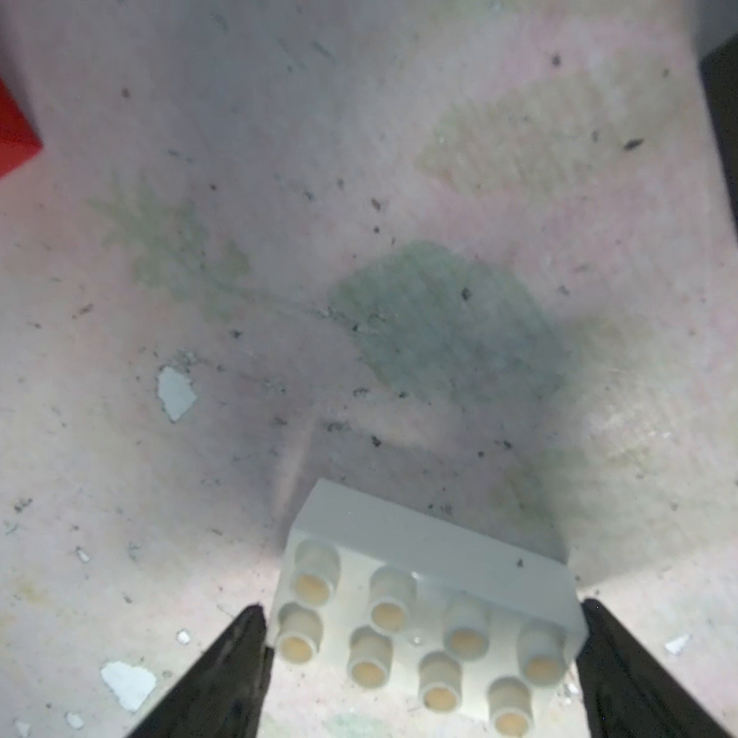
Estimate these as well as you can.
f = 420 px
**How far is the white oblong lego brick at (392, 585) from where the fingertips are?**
approx 0.018 m

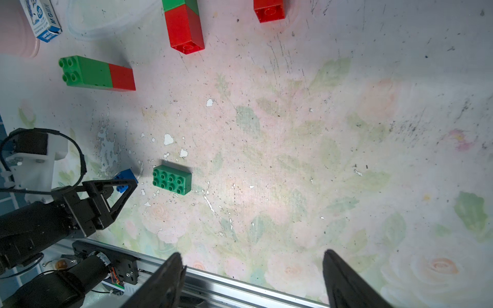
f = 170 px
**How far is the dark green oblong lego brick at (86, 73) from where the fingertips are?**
approx 0.298 m

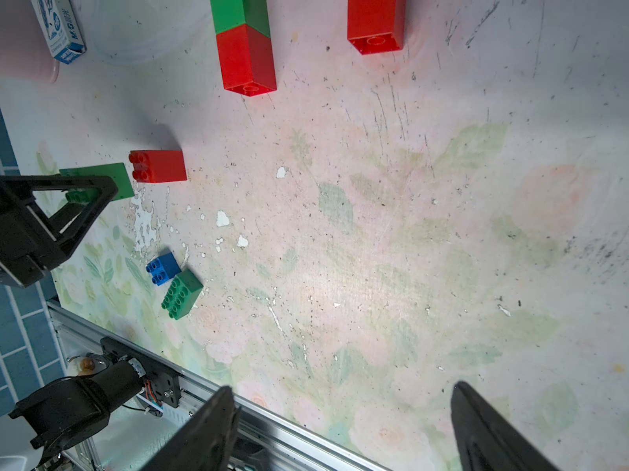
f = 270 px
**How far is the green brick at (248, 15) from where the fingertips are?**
approx 0.258 m

